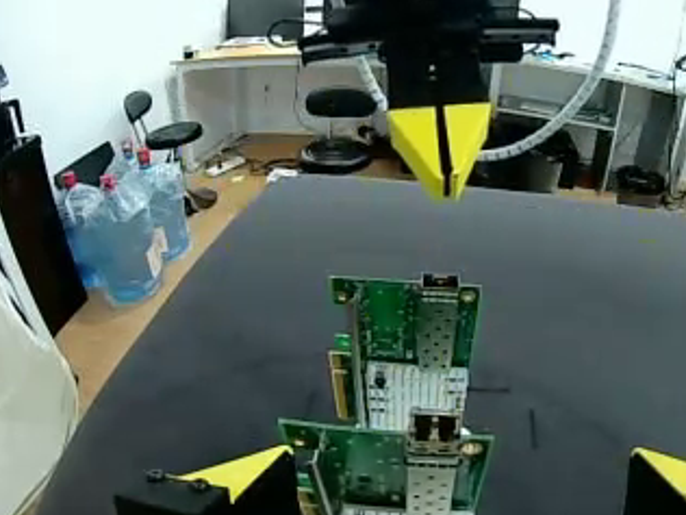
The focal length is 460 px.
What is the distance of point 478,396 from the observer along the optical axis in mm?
316

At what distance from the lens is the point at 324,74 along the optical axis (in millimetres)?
2921

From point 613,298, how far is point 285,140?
3.042 m

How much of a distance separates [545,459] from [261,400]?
0.209 meters

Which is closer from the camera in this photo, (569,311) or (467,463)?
(467,463)

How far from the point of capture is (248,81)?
3129mm

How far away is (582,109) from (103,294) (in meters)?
2.693

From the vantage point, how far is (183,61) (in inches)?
96.99

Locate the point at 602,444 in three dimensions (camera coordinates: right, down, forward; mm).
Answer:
(176, 132, 262)

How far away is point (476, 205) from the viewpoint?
584mm

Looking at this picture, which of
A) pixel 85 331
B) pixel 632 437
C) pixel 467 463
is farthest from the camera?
pixel 85 331

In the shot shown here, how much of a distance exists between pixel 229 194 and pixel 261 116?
3.280 feet

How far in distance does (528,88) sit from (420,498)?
9.095ft

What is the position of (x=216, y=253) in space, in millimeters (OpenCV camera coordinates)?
(-147, -6, 513)

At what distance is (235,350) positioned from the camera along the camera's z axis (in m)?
0.377

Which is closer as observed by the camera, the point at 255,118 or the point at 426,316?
the point at 426,316

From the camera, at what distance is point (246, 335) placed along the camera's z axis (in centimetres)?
39.2

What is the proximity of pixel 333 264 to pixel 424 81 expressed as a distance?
0.295 meters

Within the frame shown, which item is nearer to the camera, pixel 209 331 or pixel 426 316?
pixel 426 316

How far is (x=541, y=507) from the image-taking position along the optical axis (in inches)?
9.12

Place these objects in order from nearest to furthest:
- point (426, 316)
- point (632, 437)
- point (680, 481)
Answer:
1. point (680, 481)
2. point (426, 316)
3. point (632, 437)

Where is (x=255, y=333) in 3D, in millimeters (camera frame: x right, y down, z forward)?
(-79, 64, 394)

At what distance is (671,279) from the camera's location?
16.52 inches
